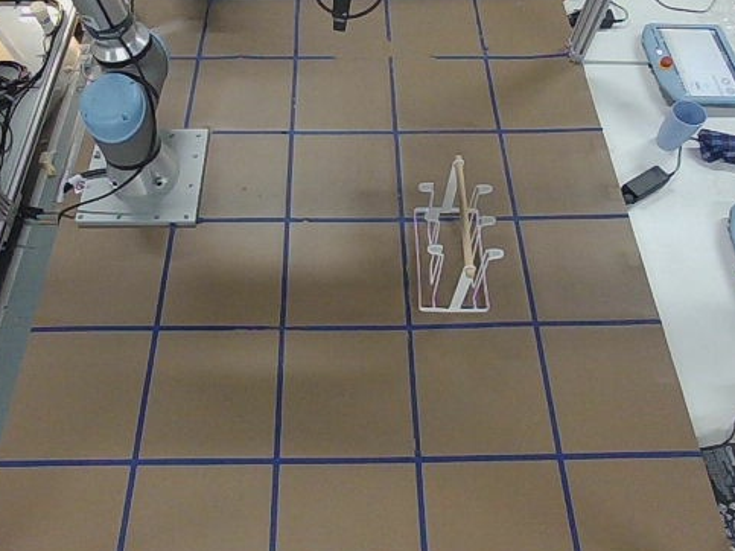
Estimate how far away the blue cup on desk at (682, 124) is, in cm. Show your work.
Opposite edges: (670, 149), (694, 100)
Real size ≈ 12.3 cm
Apparent size = √((694 − 670)² + (149 − 100)²) = 55 px
Focal length ≈ 560 px
Distance from the camera = focal length × real size ÷ apparent size = 560 × 12.3 ÷ 55 = 125.2 cm
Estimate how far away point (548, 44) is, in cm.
143.7
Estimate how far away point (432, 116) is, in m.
1.315
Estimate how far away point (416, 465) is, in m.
0.939
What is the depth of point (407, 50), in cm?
143.2
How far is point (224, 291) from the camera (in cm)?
110.0
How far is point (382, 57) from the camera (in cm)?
141.4
